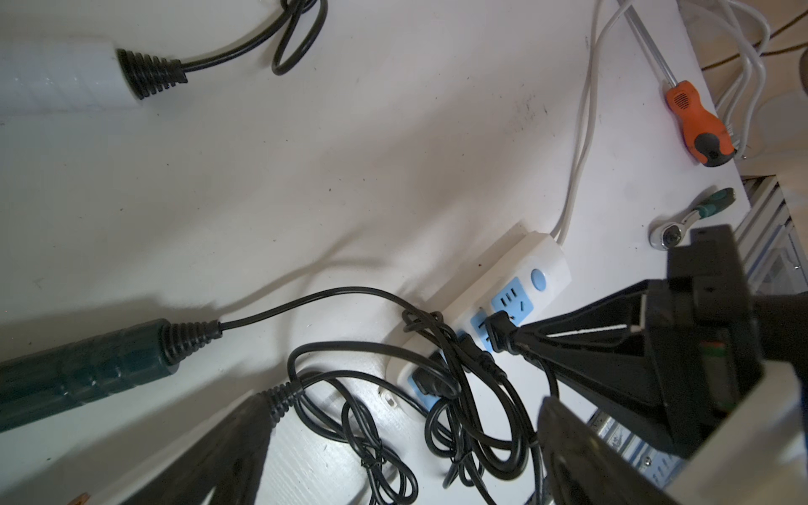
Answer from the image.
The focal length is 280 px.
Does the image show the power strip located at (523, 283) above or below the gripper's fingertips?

above

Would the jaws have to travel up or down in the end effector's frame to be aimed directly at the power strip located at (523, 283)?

down

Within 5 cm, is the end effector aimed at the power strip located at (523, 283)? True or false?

false

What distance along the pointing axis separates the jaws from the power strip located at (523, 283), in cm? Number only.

14.4

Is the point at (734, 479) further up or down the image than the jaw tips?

down

